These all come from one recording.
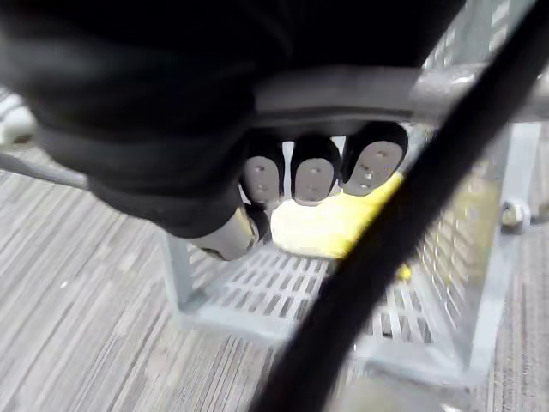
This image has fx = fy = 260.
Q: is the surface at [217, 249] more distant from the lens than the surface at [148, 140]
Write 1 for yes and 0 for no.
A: 1
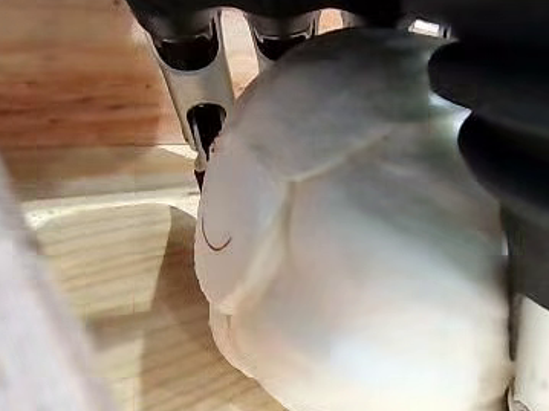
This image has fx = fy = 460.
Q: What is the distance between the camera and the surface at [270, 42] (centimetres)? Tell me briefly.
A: 13.2 centimetres or so.
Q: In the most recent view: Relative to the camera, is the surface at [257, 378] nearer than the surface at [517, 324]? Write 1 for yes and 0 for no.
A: 0
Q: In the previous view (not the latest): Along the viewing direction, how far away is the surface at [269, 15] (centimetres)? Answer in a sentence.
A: I'd say 5.0 centimetres.
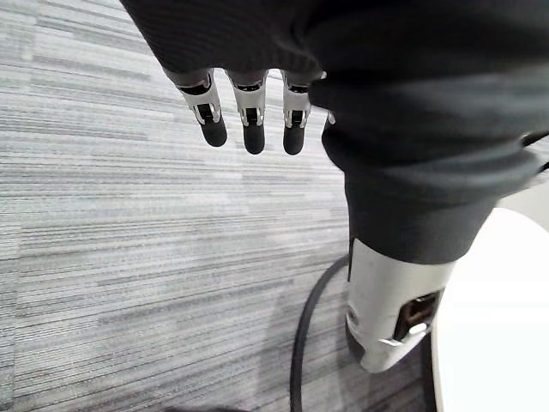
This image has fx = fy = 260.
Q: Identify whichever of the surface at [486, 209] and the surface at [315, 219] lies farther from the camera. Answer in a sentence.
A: That's the surface at [315, 219].
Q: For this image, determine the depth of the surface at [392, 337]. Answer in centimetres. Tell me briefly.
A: Maybe 8.6 centimetres.
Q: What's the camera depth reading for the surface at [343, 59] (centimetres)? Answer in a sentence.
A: I'd say 5.3 centimetres.
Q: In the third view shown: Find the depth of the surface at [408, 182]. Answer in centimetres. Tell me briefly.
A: 5.5 centimetres, roughly.
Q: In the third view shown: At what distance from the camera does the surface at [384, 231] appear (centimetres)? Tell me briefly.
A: Somewhere near 6.6 centimetres.
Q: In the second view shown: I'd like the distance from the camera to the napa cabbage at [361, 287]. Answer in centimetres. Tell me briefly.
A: Somewhere near 9.8 centimetres.
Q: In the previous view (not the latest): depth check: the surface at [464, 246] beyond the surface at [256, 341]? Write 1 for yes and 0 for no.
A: 0
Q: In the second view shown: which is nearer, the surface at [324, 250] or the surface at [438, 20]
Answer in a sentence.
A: The surface at [438, 20] is in front.
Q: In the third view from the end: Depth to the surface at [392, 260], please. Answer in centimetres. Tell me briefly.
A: Around 5.5 centimetres.
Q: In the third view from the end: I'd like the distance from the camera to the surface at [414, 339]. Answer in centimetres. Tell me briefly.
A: About 21.0 centimetres.
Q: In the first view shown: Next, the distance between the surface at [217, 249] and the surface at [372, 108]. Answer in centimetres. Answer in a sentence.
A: I'd say 7.1 centimetres.
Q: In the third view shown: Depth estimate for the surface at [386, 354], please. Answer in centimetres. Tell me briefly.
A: Roughly 9.2 centimetres.
